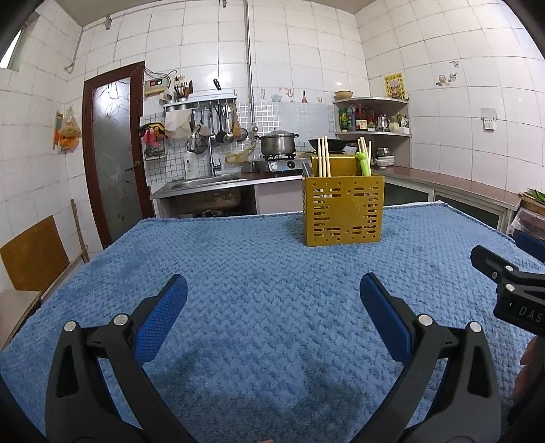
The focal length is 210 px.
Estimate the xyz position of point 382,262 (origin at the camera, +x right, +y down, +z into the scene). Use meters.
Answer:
(0.185, 0.076, 0.313)

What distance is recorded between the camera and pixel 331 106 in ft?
5.96

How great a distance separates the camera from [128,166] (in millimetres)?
1454

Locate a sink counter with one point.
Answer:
(204,184)

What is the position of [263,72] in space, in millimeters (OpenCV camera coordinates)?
(-76, -1273, 1535)

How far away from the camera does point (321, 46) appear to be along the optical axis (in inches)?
62.50

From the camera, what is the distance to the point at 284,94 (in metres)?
1.65

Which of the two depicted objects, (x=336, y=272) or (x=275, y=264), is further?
(x=275, y=264)

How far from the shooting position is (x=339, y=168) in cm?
42.0

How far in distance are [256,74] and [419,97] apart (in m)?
1.48

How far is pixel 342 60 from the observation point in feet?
5.56

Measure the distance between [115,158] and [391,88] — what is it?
8.796 ft

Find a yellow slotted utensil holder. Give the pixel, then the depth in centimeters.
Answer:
[343, 211], 36.9 centimeters

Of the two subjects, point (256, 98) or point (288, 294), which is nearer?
point (288, 294)

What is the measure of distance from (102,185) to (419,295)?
6.981 ft

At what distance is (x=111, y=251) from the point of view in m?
0.39

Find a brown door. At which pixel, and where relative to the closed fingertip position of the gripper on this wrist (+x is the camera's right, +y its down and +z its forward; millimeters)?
(112, 150), offset (-1375, -615, 1235)

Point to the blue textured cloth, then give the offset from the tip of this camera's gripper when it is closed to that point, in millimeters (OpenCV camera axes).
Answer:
(258, 272), offset (-21, 51, 188)

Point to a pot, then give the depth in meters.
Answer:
[278, 145], 1.378 meters

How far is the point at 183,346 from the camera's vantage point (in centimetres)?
18.0

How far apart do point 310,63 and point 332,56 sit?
0.32 meters

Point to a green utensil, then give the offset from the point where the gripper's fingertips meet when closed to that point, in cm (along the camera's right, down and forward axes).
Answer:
(362, 163), offset (18.8, -14.5, 26.7)

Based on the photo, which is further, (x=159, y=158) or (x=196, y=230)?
(x=159, y=158)
